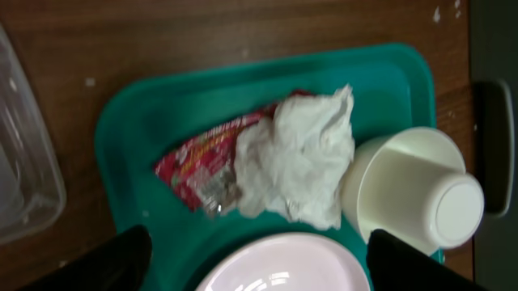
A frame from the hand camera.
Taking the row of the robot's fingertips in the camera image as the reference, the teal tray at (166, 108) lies above it.
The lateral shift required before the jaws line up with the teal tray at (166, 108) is 7.2 cm to the left.
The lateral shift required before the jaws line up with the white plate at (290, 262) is 2.9 cm to the right.
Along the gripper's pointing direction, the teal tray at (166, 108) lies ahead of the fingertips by 12.6 cm.
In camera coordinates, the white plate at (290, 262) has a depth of 24.7 cm.
